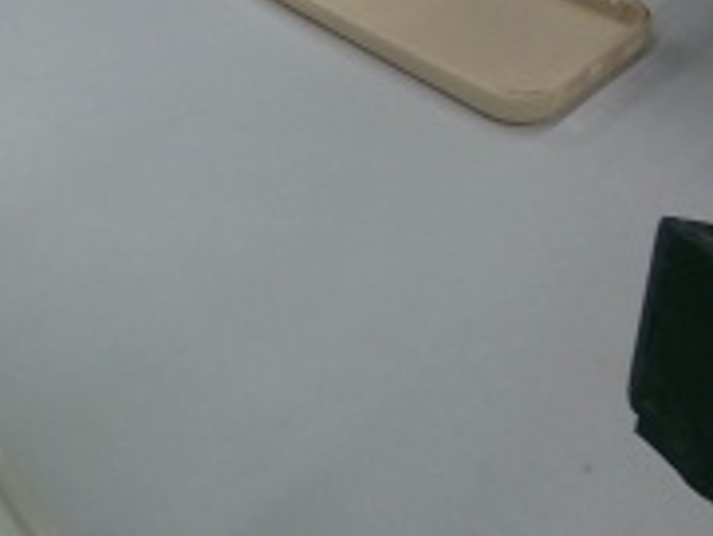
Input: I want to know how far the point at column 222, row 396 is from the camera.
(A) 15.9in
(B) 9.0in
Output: (B) 9.0in
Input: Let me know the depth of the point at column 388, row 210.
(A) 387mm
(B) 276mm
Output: (B) 276mm
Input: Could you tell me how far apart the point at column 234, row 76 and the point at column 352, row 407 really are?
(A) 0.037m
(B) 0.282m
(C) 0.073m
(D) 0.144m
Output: (D) 0.144m
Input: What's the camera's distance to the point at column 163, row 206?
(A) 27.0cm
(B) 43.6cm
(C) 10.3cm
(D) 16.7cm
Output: (A) 27.0cm
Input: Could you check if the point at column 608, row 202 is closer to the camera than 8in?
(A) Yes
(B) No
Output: (B) No
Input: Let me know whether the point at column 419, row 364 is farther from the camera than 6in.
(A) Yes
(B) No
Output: (A) Yes
